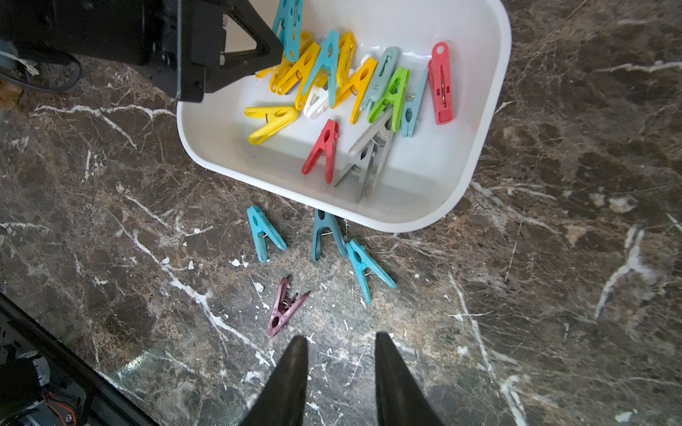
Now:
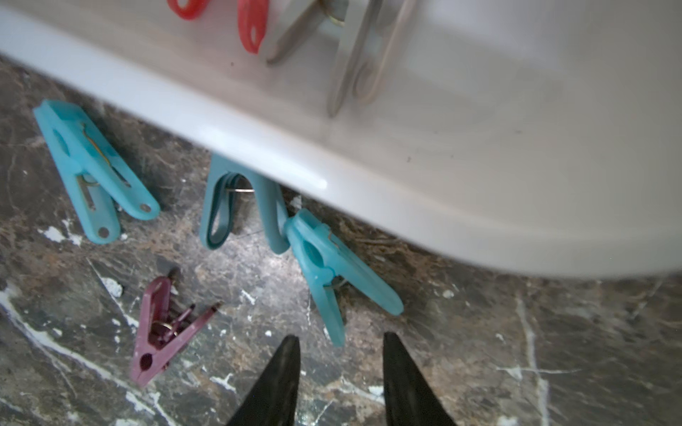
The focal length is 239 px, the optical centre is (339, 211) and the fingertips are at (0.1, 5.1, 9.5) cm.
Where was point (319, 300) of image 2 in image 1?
[360, 282]
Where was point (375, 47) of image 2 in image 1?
[371, 178]
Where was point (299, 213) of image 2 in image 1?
[352, 240]
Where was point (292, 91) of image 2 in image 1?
[343, 195]
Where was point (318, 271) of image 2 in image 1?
[356, 264]
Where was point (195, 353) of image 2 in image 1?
[295, 321]
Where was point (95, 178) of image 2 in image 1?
[265, 234]
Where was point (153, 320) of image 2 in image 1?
[280, 300]
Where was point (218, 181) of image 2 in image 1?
[318, 230]
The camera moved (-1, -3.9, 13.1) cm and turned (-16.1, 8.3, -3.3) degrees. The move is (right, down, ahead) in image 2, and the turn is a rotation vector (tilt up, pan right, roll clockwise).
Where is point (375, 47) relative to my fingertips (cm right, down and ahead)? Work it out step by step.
Match in image 1: (371, 178)
Lens distortion: small, but non-square pixels can throw off triangulation
Depth by eye ≈ 7.8 cm
Right of the camera ≈ 1.2 cm
Down from the camera ≈ -5.0 cm
From the fingertips = (right, down, depth) - fingertips = (1.2, -5.0, 7.8) - (0.1, 5.1, 9.5) = (1.1, -10.1, -1.7) cm
Between the fingers? no
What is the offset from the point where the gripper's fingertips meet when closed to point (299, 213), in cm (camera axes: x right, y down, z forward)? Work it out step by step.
Match in image 1: (352, 240)
Lens distortion: small, but non-square pixels can throw off triangulation
Depth by eye ≈ 9.1 cm
Right of the camera = (x - centre x) · depth / focal length = (299 - 339) · 9.1 / 239 = -1.5 cm
Down from the camera = (y - centre y) · depth / focal length = (213 - 211) · 9.1 / 239 = 0.1 cm
From the fingertips = (right, down, depth) - fingertips = (-1.5, 0.1, 9.1) - (0.1, 5.1, 9.5) = (-1.6, -5.0, -0.4) cm
Between the fingers? no
